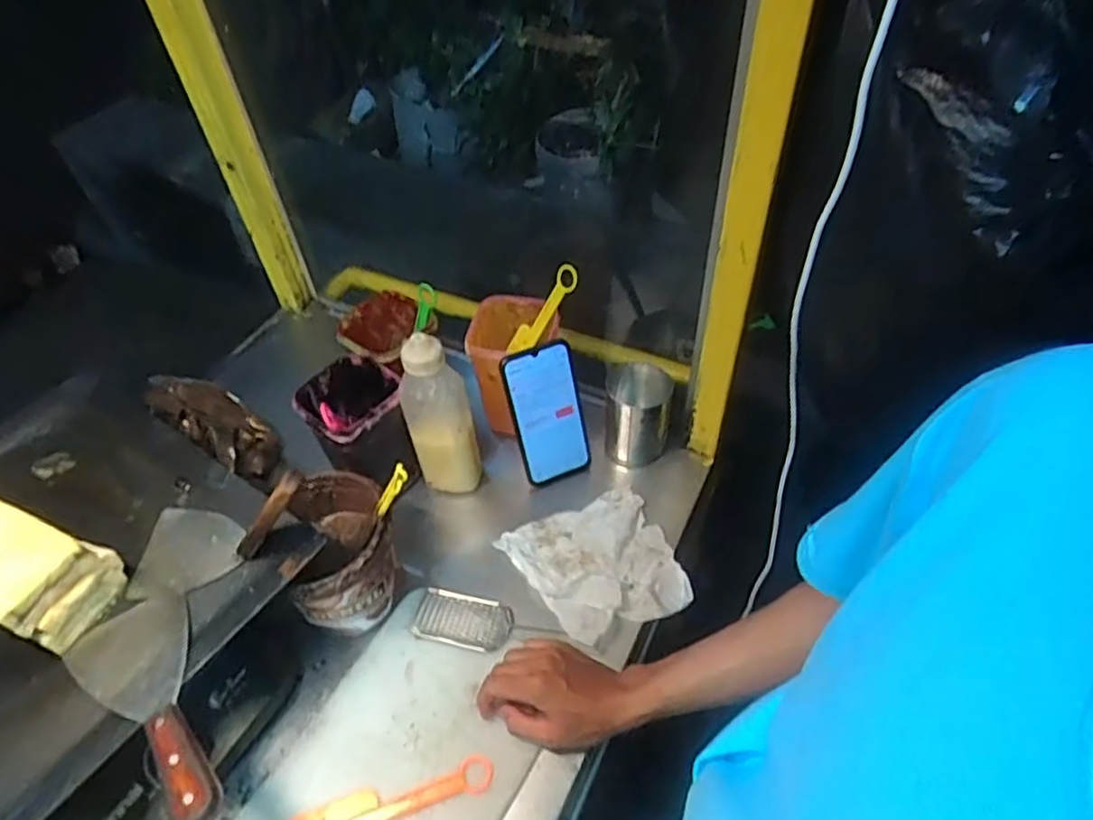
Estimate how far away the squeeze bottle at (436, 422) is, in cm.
74.7
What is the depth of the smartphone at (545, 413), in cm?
77.4
